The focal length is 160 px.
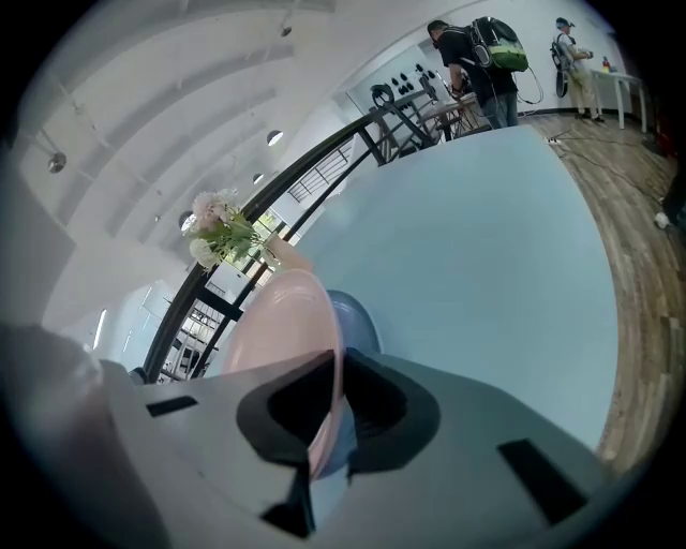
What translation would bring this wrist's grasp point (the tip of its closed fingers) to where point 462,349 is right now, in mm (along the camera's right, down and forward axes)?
(116, 16, 11)

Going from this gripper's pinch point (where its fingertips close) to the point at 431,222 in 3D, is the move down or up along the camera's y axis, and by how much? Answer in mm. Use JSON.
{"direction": "up", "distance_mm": 136}

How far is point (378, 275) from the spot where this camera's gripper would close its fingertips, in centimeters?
16.5

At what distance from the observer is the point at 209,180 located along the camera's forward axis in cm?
385.2

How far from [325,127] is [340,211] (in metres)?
5.279

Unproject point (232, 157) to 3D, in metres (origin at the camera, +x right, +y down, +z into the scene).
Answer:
(-3.551, -3.728, 3.949)

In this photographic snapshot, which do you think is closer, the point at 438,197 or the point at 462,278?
the point at 462,278

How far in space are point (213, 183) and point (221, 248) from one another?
6.162 m

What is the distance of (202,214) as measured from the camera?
239 mm

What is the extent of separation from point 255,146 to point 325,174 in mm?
2716

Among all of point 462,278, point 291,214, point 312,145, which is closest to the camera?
point 462,278

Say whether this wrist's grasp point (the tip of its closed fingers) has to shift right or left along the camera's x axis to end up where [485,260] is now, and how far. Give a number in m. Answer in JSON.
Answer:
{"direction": "right", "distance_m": 0.171}

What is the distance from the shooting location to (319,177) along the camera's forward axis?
5690 millimetres

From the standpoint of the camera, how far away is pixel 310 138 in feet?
14.349

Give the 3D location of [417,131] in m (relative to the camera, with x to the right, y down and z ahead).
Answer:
(0.476, -0.887, 0.765)

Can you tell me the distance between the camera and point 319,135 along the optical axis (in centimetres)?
415.9

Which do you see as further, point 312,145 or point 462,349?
point 312,145

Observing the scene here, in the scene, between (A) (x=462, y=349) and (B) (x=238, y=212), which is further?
(B) (x=238, y=212)

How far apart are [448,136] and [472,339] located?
5.495ft

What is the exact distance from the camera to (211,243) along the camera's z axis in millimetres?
255

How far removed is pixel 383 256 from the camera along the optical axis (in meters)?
0.269

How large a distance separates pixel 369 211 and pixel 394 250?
0.205 m

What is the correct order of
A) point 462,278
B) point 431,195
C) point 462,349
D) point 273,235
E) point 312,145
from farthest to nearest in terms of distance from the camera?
point 312,145 → point 273,235 → point 431,195 → point 462,278 → point 462,349

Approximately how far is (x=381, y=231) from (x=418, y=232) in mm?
89

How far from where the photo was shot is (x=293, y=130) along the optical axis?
4.250 metres

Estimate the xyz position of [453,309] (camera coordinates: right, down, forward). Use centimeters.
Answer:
(11.6, 3.8, 14.5)

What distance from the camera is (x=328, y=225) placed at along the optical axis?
55.2 centimetres
